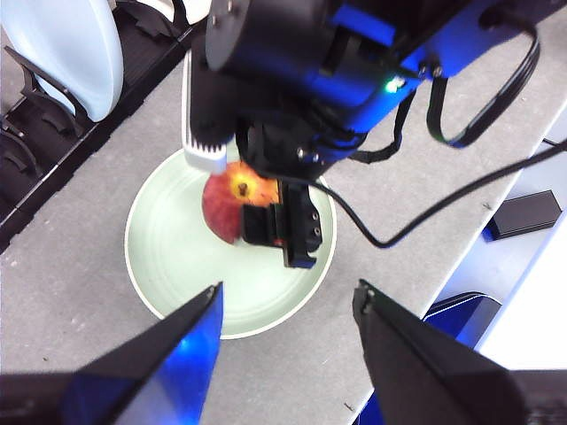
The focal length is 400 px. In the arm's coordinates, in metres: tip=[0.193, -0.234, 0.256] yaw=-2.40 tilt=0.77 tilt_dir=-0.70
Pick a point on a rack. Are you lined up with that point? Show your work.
Rack: at (52, 150)
Where the gripper would land if it went straight down: (330, 359)
Error right in the image ≈ -0.288 m
Error up in the image ≈ 0.217 m
Image right, in the arm's axes = (cos(yaw), sin(yaw)) = (cos(-2.40), sin(-2.40)) = (-0.737, -0.675)
Image up, in the arm's axes = (-sin(yaw), cos(yaw)) = (0.675, -0.737)
Move = error right · image right + error up · image up = -0.288 · (-0.737, -0.675) + 0.217 · (0.675, -0.737) = (0.359, 0.034) m
Goal = tip + move = (0.193, -0.234) + (0.359, 0.034) = (0.552, -0.200) m
Length of the move = √(0.359² + 0.034²) = 0.361 m
Lined up (within 0.02 m)? 0.361 ≥ 0.02, so no
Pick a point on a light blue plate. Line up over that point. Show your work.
Light blue plate: at (74, 49)
Where the gripper would land if it went straight down: (330, 359)
Error right in the image ≈ -0.247 m
Error up in the image ≈ 0.303 m
Image right, in the arm's axes = (cos(yaw), sin(yaw)) = (cos(-2.40), sin(-2.40)) = (-0.737, -0.675)
Image up, in the arm's axes = (-sin(yaw), cos(yaw)) = (0.675, -0.737)
Move = error right · image right + error up · image up = -0.247 · (-0.737, -0.675) + 0.303 · (0.675, -0.737) = (0.387, -0.057) m
Goal = tip + move = (0.193, -0.234) + (0.387, -0.057) = (0.580, -0.291) m
Length of the move = √(0.387² + (-0.057)²) = 0.391 m
Lined up to begin with (within 0.02 m)? 0.391 ≥ 0.02, so no
